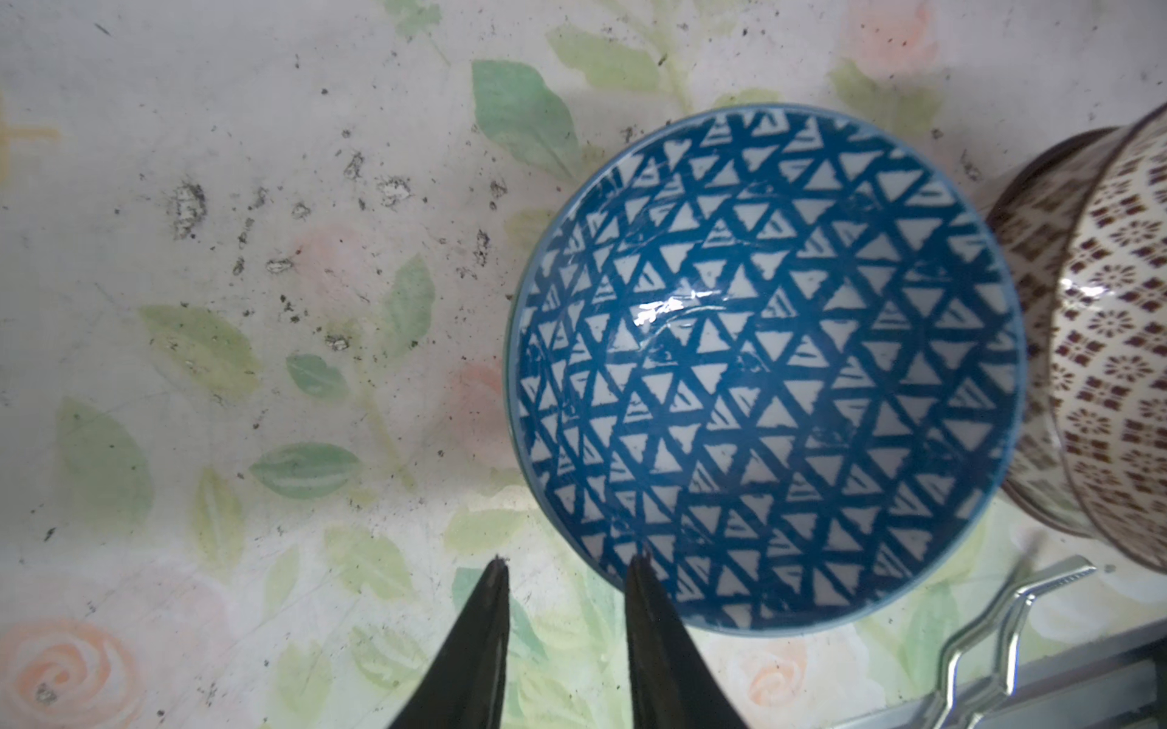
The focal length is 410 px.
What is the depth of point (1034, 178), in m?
0.115
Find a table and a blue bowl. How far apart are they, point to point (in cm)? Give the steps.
Table: at (189, 189), depth: about 14.3 cm
Blue bowl: at (764, 372), depth: about 14.0 cm
Offset in the image plane: about 20.9 cm
Depth offset = 14.3 - 14.0 = 0.3 cm
Straight-line distance = sqrt(offset in the image plane^2 + depth offset^2) = sqrt(20.9^2 + 0.3^2) = 20.9 cm
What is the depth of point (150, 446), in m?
0.144
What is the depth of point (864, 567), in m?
0.103
